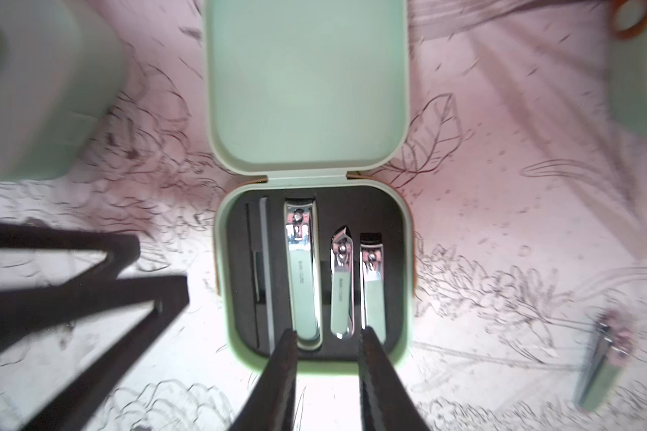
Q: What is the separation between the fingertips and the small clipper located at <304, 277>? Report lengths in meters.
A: About 0.055 meters.
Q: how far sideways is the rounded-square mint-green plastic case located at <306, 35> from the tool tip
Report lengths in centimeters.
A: Left 1.3 centimeters.
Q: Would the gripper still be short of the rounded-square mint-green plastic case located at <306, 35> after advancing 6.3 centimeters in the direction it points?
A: Yep.
